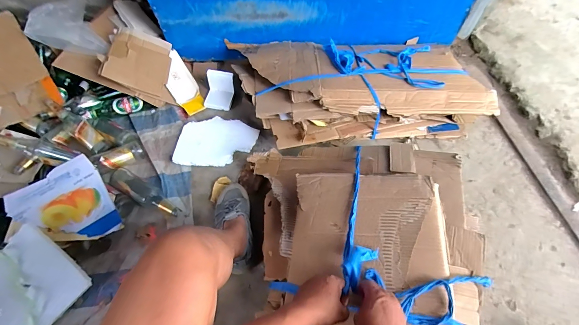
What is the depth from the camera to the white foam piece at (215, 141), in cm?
105.0
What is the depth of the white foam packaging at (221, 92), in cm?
113.4
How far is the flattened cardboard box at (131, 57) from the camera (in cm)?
109.5
